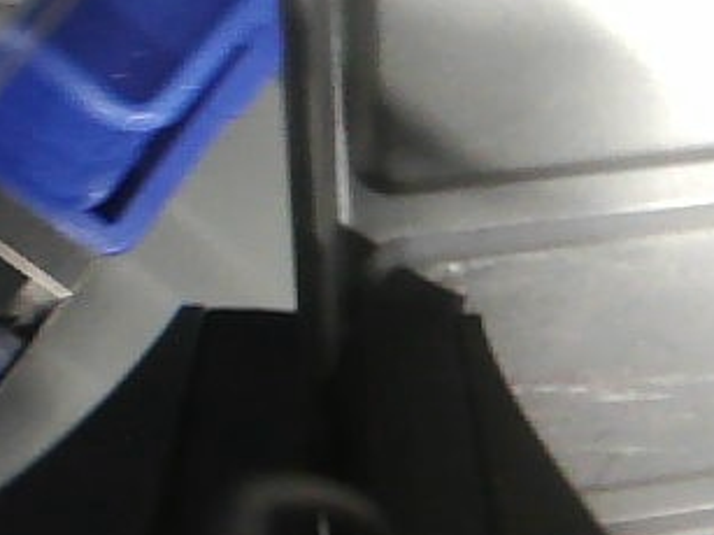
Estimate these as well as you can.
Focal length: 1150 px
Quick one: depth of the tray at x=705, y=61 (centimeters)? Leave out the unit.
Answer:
12.3
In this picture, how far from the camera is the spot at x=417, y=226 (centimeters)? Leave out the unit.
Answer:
12.3
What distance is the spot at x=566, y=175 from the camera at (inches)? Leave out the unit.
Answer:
4.9
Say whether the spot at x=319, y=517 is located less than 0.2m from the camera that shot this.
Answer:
yes
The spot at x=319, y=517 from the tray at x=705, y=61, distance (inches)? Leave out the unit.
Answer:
2.6
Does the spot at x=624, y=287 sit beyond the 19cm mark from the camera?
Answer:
no
